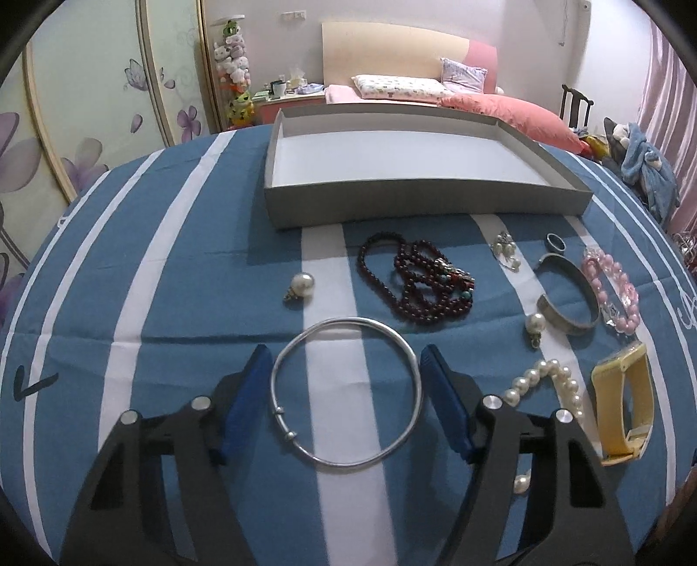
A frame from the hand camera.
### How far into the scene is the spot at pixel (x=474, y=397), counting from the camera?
about 76 mm

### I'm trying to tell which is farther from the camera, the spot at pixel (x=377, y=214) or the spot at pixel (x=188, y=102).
the spot at pixel (x=188, y=102)

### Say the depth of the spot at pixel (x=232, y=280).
about 150 mm

